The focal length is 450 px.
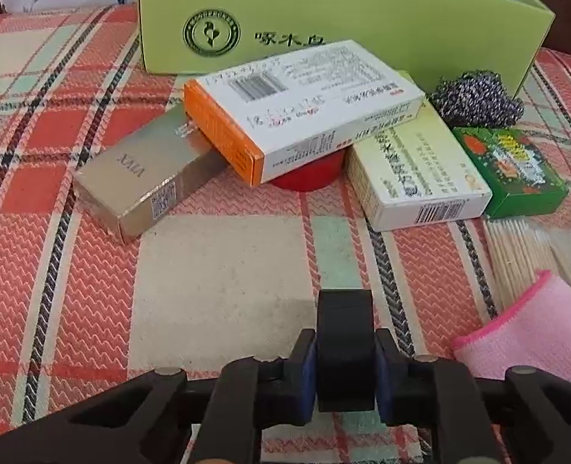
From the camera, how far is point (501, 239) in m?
0.23

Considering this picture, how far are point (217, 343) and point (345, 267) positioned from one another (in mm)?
68

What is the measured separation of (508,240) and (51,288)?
234 mm

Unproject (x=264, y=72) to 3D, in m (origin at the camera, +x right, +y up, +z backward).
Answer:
(-0.012, 0.084, -0.228)

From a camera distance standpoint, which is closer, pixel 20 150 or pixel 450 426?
pixel 450 426

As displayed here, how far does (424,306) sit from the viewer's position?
0.638ft

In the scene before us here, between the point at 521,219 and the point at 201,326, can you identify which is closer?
the point at 201,326

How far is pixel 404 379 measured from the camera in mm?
100

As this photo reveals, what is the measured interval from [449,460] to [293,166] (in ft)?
0.54

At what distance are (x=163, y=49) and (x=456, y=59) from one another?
0.20 metres

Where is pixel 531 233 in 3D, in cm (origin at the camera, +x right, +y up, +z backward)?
(14.3, -0.1, -23.4)

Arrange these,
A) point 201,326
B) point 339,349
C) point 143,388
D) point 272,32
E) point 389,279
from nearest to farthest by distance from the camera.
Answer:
point 143,388 → point 339,349 → point 201,326 → point 389,279 → point 272,32

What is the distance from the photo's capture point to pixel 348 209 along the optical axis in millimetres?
228

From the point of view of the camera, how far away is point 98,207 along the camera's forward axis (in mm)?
193

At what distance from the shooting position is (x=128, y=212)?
0.621 ft

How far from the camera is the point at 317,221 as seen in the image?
0.723 feet

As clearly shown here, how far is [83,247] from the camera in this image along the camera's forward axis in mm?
198

